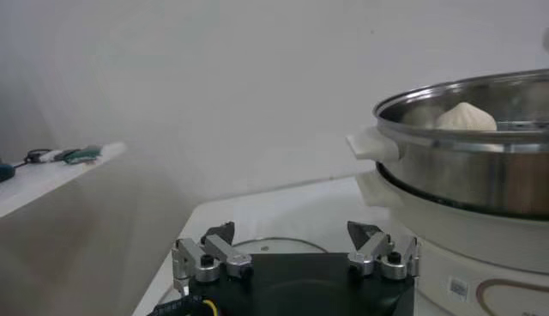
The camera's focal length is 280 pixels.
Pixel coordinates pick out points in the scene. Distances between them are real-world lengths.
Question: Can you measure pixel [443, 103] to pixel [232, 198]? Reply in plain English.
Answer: The direct distance between pixel [443, 103] and pixel [232, 198] works out to 509 mm.

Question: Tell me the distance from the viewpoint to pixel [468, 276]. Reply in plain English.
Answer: Relative to the camera, pixel [468, 276] sits at a depth of 269 mm.

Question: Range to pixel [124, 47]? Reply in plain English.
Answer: From the viewpoint of this photo, pixel [124, 47] is 623 mm away.

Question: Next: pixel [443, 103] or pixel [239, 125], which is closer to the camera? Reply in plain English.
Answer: Of pixel [443, 103] and pixel [239, 125], the shallower in depth is pixel [443, 103].

